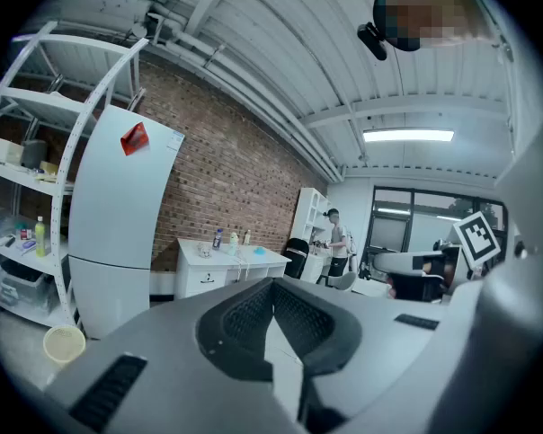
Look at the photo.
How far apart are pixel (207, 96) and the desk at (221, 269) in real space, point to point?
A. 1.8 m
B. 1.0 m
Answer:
A.
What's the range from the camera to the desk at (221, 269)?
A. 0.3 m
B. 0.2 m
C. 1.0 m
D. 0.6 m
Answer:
C.
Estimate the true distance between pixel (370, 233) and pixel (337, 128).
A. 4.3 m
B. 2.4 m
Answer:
B.
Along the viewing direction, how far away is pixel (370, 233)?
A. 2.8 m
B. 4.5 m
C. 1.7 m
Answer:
A.
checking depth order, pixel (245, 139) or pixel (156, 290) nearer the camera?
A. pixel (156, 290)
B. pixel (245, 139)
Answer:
A.
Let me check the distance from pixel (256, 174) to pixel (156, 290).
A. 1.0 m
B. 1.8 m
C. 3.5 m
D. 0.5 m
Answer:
B.
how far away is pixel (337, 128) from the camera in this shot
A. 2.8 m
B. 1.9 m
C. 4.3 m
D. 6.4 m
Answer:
B.
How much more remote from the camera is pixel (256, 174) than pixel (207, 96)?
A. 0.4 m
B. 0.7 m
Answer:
B.
